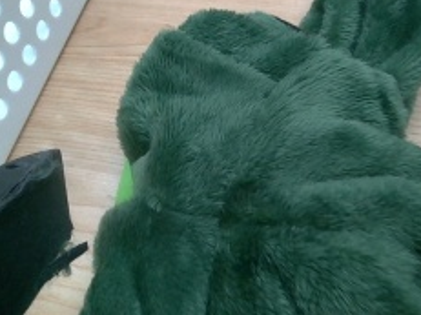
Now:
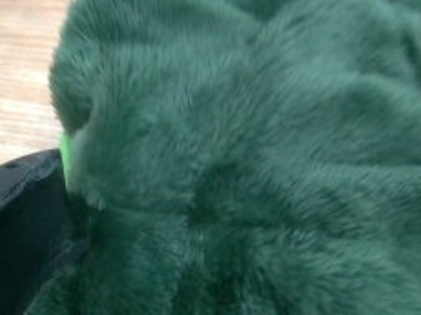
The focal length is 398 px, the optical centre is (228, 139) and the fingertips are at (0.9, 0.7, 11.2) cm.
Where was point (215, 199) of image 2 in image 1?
[238, 206]
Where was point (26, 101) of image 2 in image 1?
[90, 133]
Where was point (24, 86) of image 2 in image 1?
[89, 122]
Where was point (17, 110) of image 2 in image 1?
[83, 140]
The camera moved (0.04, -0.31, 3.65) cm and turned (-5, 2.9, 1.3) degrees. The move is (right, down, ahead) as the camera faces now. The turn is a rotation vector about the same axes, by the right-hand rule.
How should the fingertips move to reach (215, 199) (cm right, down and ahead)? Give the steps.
Match in image 1: (238, 206)
Lens distortion: small
Corrected for the turn = (238, 206) rotated by (5, -2.9, -1.3) degrees = (219, 171)
Disparity in y = 171 − 199 = -28 px
Pixels from centre = 171 − 139 = 32 px
Depth = (focal length × move down − pixels from centre × move ahead) / disparity = (398 × (-0.31) − 32 × 3.65) / (-28) = (-123.38 − 116.8) / (-28) = -240.18 / (-28) = 8.6 cm
Right of the camera = (x − centre x) × depth / focal length = (215 − 228) × 8.6 / 398 = -0.3 cm
Down from the camera = (y − centre y) × depth / focal length = (199 − 139) × 8.6 / 398 = 1.3 cm
From the fingertips = (right, down, depth) − fingertips = (-0.3, 1.3, 8.6) − (0.9, 0.7, 11.2) = (-1.2, 0.6, -2.6) cm
Would closing now pinch that exact spot? maybe
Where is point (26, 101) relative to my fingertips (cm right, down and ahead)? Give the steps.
Match in image 1: (90, 133)
Lens distortion: small
Corrected for the turn = (90, 133) rotated by (5, -2.9, -1.3) degrees = (66, 101)
Disparity in x = 66 − 26 = 40 px
Pixels from centre = 66 − 228 = -162 px
Depth = (focal length × move right − pixels from centre × move ahead) / disparity = (398 × 0.04 − (-162) × 3.65) / 40 = (15.92 − (-591.3)) / 40 = 607.22 / 40 = 15.2 cm
Right of the camera = (x − centre x) × depth / focal length = (26 − 228) × 15.2 / 398 = -7.7 cm
Down from the camera = (y − centre y) × depth / focal length = (101 − 139) × 15.2 / 398 = -1.5 cm
From the fingertips = (right, down, depth) − fingertips = (-7.7, -1.5, 15.2) − (0.9, 0.7, 11.2) = (-8.6, -2.2, 4.0) cm
Would closing now pinch that exact spot? no
